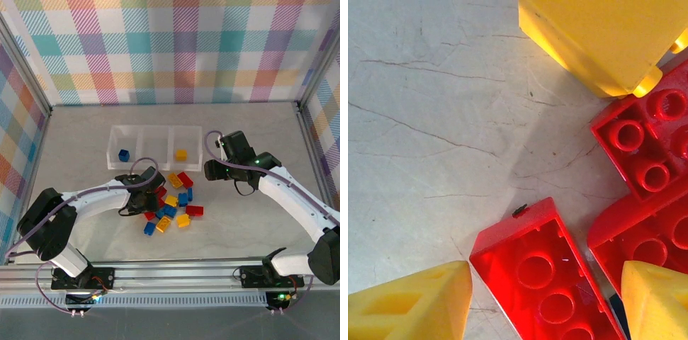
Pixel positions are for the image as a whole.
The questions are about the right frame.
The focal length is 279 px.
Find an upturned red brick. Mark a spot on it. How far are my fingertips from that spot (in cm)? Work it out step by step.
Where the fingertips would meet: pixel (546, 276), depth ≈ 9.3 cm
Upturned red brick: pixel (541, 283), depth ≈ 9.4 cm
Ahead = object depth - fingertip depth = 9.4 - 9.3 = 0.1 cm
Right of the fingertips ≈ -0.2 cm
Down from the fingertips ≈ 0.3 cm
Distance = √(ahead² + right² + down²) = √(0.1² + (-0.2)² + 0.3²) = 0.4 cm
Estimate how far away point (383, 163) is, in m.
0.10
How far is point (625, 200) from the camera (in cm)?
10.6
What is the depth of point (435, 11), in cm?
9.3
